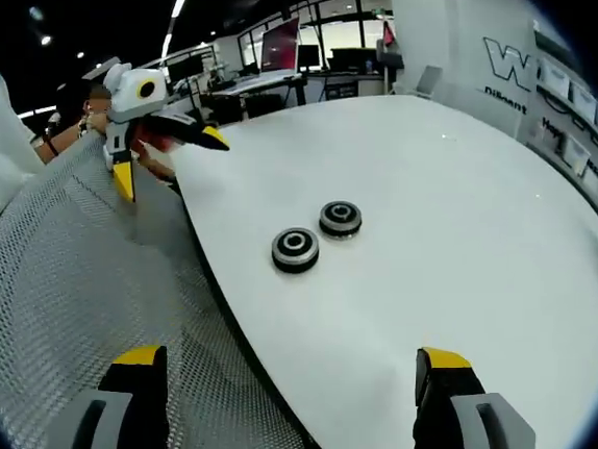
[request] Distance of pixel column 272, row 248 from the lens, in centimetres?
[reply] 19.9 centimetres
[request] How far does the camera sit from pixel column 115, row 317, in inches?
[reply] 3.8 inches
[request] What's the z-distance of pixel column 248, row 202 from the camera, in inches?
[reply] 11.1 inches
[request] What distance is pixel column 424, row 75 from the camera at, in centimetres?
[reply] 159.3 centimetres
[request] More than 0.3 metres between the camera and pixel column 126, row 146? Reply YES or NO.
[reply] NO
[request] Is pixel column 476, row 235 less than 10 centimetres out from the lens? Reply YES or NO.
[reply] NO
